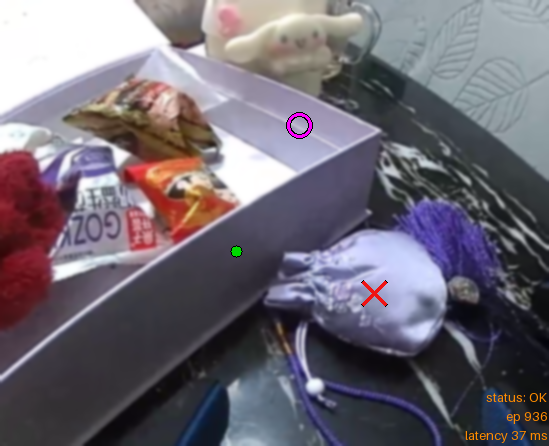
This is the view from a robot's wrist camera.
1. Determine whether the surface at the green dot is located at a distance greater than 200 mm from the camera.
No
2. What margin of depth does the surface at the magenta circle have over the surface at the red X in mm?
90 mm.
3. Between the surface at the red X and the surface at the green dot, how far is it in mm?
~57 mm
